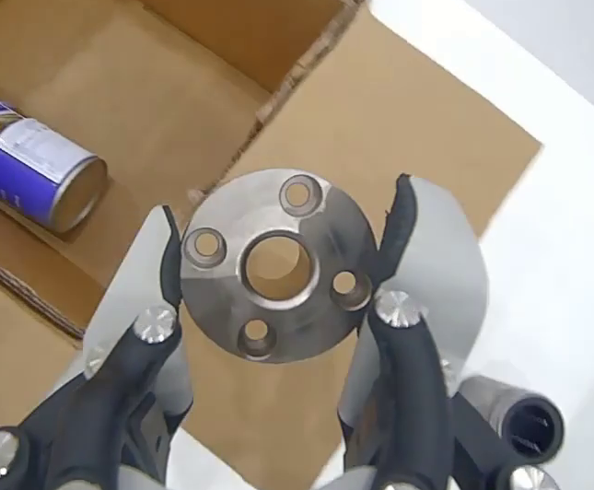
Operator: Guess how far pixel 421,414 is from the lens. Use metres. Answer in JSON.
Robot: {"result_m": 0.071}
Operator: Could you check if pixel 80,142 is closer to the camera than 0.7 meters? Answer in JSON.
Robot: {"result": true}
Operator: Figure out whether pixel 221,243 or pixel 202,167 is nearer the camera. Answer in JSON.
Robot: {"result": "pixel 221,243"}
